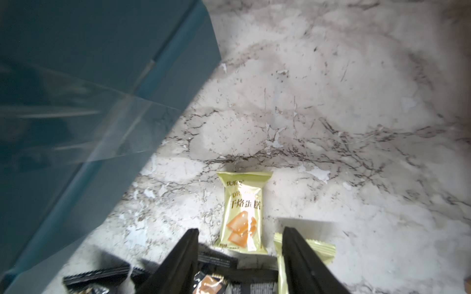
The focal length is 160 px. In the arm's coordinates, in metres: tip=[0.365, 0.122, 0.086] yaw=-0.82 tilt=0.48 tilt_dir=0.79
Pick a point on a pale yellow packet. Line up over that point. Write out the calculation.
Pale yellow packet: pixel (241, 230)
Going straight down, the gripper lands at: (239, 204)
Error right in the image ≈ 0.002 m
Error up in the image ≈ -0.024 m
Image right, in the arm's axes = (cos(yaw), sin(yaw)) = (cos(-0.82), sin(-0.82)) = (0.682, -0.731)
Image up, in the arm's axes = (-sin(yaw), cos(yaw)) = (0.731, 0.682)
Move = error right × image right + error up × image up = 0.002 × (0.682, -0.731) + (-0.024) × (0.731, 0.682) = (-0.016, -0.018) m
New position = tip + move = (0.365, 0.122) + (-0.016, -0.018) = (0.349, 0.104) m
Distance to move = √((-0.016)² + (-0.018)²) = 0.024 m
Lined up already (within 0.02 m)? 0.024 ≥ 0.02, so no
